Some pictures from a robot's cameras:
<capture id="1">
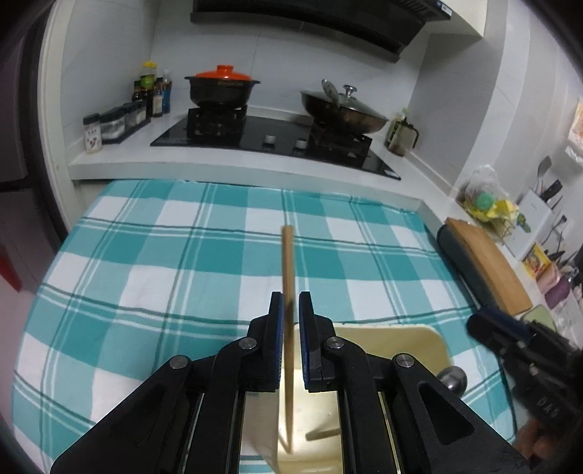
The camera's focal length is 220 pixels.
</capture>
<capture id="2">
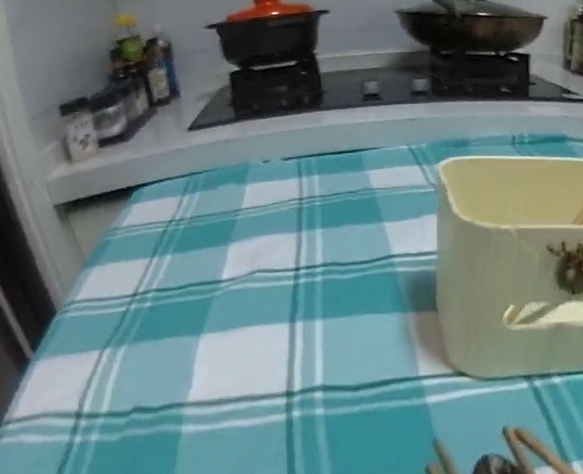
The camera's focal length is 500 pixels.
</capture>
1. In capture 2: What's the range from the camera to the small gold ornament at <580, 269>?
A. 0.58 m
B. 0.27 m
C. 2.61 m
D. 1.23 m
B
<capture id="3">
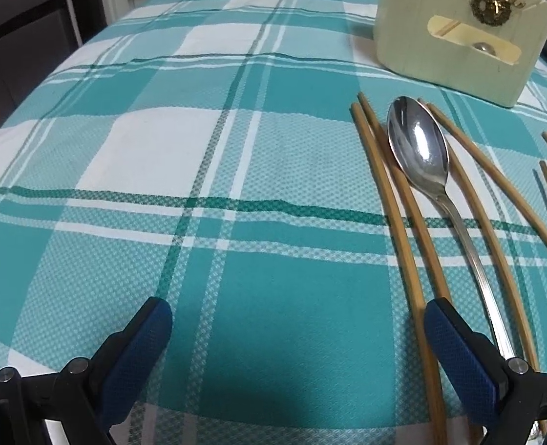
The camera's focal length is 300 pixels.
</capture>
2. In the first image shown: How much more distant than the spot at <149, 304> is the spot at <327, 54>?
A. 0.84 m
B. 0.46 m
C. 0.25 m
B
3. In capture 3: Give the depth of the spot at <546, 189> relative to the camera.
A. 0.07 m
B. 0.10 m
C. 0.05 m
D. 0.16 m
D
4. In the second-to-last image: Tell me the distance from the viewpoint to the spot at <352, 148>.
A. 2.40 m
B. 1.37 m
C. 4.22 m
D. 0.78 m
D
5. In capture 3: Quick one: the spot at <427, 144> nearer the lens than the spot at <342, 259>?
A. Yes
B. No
B
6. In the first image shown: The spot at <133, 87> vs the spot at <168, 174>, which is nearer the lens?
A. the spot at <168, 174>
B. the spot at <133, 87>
A
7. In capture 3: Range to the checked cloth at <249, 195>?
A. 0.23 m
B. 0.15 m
B
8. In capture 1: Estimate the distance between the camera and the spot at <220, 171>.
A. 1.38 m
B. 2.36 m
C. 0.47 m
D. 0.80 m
C
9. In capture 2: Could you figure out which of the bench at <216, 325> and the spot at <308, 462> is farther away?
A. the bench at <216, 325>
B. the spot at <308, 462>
A
